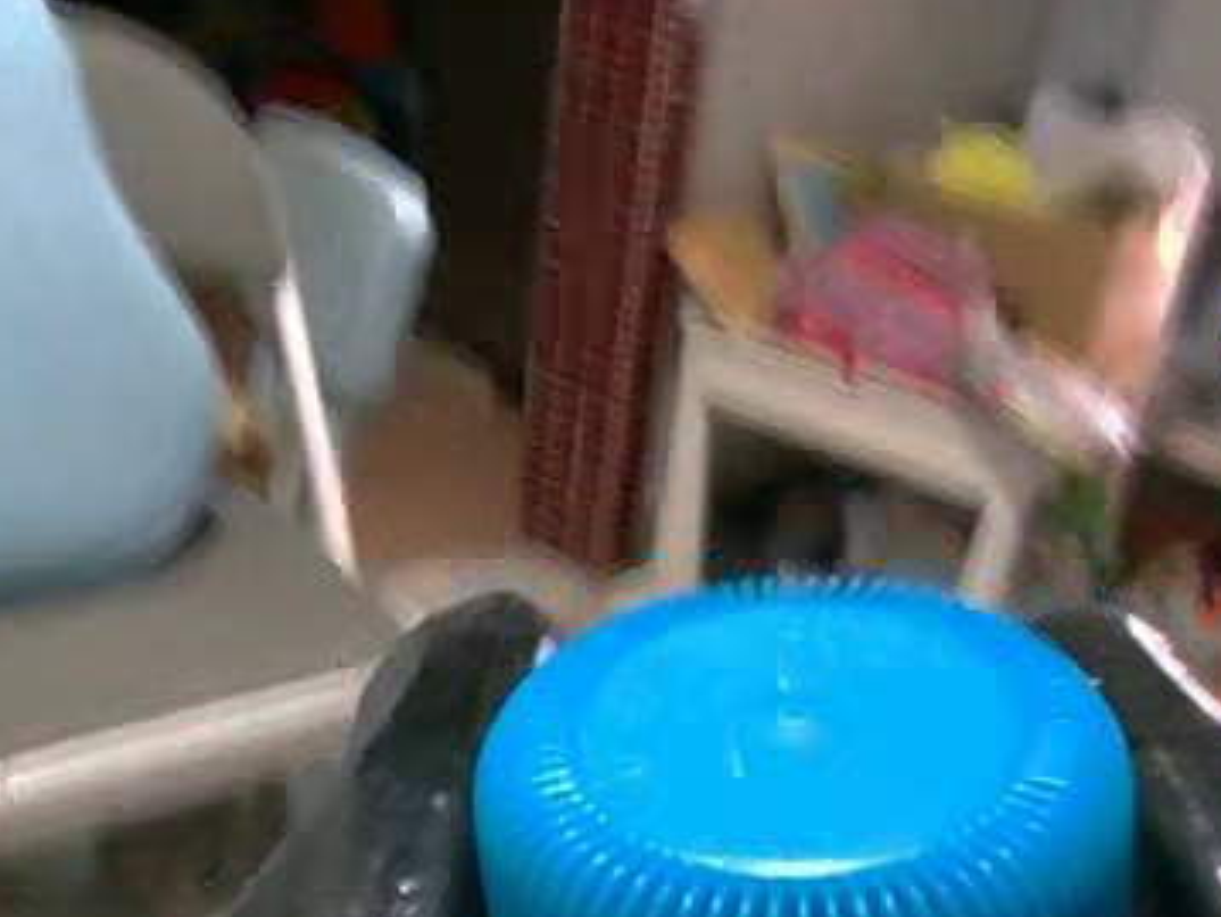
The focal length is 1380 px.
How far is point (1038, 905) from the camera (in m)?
0.06
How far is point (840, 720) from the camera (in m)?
0.07
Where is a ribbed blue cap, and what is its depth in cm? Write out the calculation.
Location: (810, 819)
Edge pixels: (489, 891), (1127, 891)
Span in the image = 1127 - 489 = 638 px
Physical span ≈ 3.0 cm
Distance from the camera = focal length · physical span / span in the image = 1380 · 3.0 / 638 = 6.5 cm
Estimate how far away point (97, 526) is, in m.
0.92
